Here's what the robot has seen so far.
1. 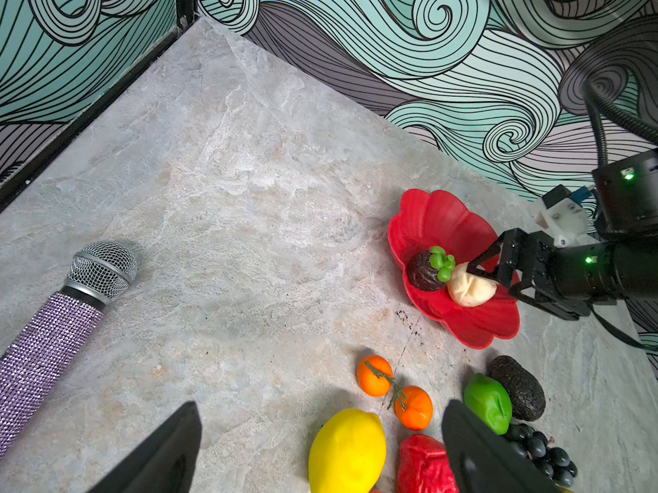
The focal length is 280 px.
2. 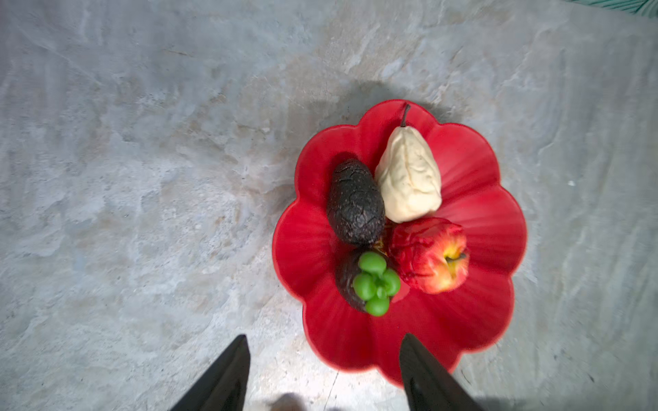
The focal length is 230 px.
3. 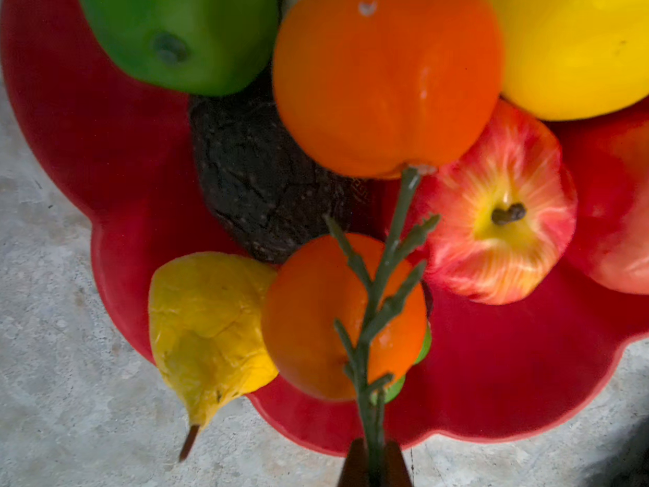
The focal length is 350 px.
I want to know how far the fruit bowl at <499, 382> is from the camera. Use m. 0.156 m
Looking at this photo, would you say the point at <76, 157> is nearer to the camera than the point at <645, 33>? No
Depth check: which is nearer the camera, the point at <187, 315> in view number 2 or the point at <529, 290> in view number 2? The point at <187, 315> in view number 2
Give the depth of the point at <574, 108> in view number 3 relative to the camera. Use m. 0.098 m
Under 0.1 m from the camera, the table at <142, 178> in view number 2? No
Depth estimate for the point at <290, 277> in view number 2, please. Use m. 0.207 m
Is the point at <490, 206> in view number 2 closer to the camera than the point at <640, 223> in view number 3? No
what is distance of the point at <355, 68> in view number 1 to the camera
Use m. 0.591 m
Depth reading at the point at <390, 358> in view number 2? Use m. 0.222 m
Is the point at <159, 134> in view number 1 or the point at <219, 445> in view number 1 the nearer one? The point at <219, 445> in view number 1
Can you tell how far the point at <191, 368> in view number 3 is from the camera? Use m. 0.116 m
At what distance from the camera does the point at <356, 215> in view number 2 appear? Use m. 0.209 m
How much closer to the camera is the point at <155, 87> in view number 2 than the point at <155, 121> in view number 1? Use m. 0.137 m
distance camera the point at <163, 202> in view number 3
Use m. 0.152 m
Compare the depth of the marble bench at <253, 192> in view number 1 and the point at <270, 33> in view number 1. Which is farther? The point at <270, 33> in view number 1
